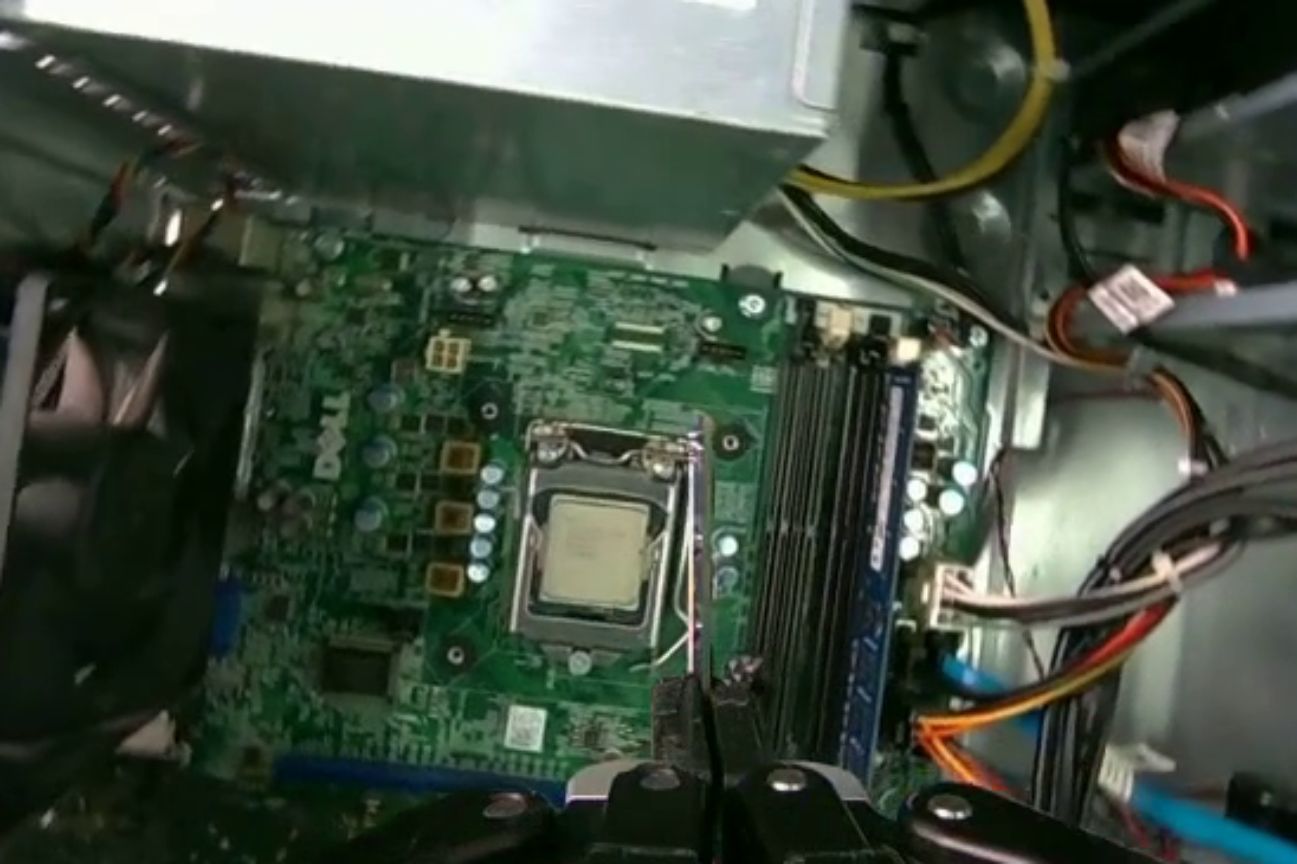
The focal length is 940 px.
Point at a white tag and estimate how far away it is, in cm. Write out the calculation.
Pixel: (1127, 294)
Endpoints: (1108, 277), (1152, 321)
Size in the image = sqrt((1152 - 1108)**2 + (321 - 277)**2) = 62 px
Actual size ~ 1.5 cm
Distance from the camera = focal length * actual size / size in the image = 940 * 1.5 / 62 = 22.7 cm
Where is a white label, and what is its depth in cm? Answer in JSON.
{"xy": [526, 720], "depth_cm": 28.6}
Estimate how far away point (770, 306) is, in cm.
29.5
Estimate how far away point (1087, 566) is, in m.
0.316
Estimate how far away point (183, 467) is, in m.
0.212
